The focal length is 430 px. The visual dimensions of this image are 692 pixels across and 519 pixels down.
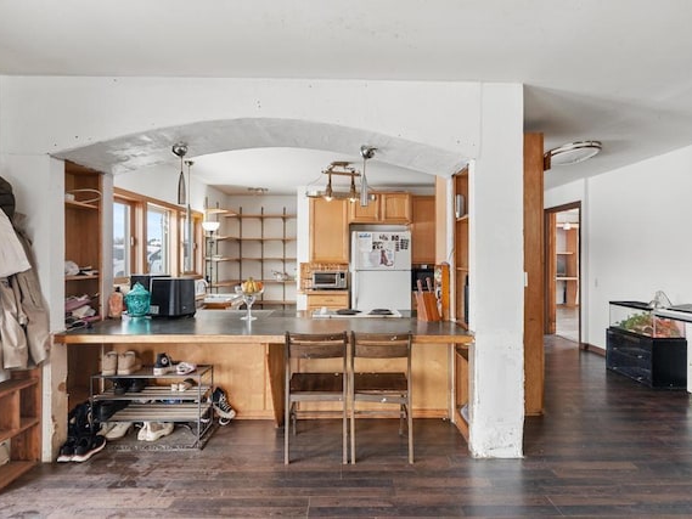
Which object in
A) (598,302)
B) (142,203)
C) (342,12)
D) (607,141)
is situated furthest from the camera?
(598,302)

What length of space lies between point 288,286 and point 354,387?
15.6 ft

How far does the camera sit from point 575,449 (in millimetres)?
2828

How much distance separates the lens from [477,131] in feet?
9.00

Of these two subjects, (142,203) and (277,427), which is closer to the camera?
(277,427)

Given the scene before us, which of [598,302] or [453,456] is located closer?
[453,456]

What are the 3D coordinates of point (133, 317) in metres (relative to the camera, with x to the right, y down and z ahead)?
(-1.66, 0.45, 3.39)

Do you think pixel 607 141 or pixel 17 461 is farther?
pixel 607 141

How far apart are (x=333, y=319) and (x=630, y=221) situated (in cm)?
399

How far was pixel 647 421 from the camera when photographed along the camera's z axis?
3.31m

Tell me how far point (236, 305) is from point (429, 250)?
2.77 m

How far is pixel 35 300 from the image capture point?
267 centimetres

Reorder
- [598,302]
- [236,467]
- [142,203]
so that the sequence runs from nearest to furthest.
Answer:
[236,467], [142,203], [598,302]

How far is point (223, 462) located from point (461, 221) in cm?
235

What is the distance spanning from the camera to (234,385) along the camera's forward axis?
3394 millimetres

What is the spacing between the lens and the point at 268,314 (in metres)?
3.71

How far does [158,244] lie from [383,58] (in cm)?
392

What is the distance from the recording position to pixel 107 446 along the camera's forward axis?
2959 mm

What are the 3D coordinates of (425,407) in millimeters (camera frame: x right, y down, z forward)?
(629, 1178, 3379)

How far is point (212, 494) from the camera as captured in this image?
2.35 m

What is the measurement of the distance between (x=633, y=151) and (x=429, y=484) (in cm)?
397

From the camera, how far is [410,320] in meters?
3.33

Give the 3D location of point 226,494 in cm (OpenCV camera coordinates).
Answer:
(-65, 128, 235)
